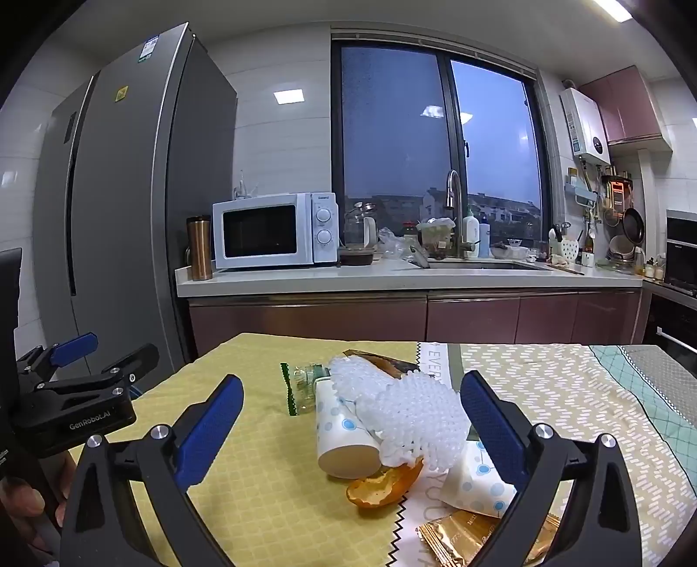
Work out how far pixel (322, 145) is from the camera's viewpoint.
44.3 inches
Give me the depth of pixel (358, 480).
6.7 inches
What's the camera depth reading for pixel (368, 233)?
43.0 inches
